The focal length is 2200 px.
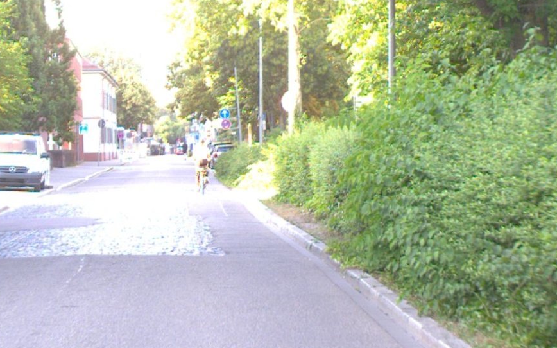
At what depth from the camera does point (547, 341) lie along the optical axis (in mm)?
14320

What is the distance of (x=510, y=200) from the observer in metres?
16.0

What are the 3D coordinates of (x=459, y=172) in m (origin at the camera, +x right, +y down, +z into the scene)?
(1.49, -0.01, 18.20)

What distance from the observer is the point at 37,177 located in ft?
239

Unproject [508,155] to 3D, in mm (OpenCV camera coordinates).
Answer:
(1694, -137, 16282)

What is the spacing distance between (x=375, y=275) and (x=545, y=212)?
9.72 metres

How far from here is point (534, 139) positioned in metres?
15.6

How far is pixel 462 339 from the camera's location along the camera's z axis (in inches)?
647

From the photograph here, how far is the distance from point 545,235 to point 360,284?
9722 millimetres

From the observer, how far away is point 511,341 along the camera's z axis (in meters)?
15.7

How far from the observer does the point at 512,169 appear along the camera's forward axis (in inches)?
610

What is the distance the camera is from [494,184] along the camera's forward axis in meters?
16.7

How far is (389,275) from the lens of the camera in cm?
2378

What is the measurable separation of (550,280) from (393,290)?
824 centimetres

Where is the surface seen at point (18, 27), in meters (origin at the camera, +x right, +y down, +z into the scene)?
(-9.45, -5.27, 79.52)
